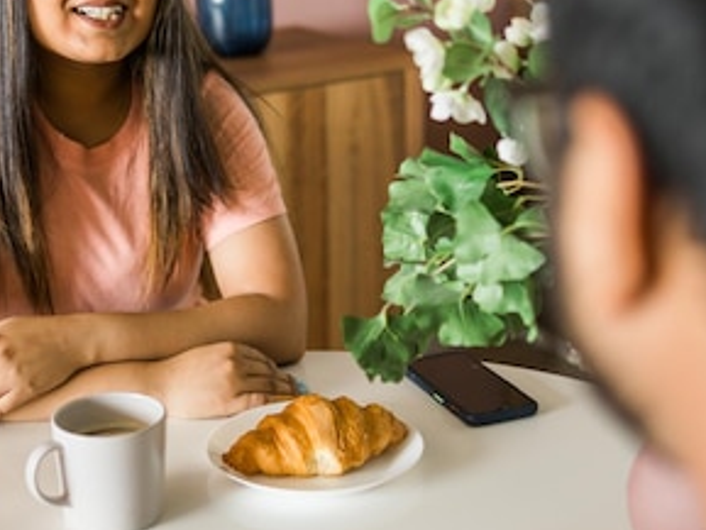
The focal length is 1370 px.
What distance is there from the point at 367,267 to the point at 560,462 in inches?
65.4

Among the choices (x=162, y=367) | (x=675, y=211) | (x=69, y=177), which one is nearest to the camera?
(x=675, y=211)

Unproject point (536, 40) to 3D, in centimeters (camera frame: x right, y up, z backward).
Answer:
(15, 18, -109)

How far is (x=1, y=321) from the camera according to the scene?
1.59 m

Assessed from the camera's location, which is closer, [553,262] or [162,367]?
[553,262]

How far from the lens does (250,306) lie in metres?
1.61

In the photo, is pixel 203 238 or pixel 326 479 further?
pixel 203 238

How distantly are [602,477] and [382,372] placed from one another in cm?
22

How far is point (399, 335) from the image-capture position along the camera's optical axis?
1.18 metres

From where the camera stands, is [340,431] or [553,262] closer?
[553,262]

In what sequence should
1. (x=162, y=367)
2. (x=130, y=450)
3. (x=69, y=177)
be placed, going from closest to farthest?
(x=130, y=450), (x=162, y=367), (x=69, y=177)

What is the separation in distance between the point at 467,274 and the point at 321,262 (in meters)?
1.73

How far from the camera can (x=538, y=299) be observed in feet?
3.53

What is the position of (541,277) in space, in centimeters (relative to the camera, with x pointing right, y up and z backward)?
(15, -1, -108)

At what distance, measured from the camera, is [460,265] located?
1093 mm

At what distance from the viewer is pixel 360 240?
2870 mm

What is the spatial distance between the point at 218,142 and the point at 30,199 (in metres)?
0.26

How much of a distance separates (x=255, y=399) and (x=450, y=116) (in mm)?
406

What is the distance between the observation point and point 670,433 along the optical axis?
550 mm

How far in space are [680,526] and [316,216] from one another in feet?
5.85

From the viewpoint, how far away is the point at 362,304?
2928 millimetres

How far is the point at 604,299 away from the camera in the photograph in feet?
1.74

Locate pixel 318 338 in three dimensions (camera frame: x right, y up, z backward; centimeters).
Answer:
(-7, -15, -285)
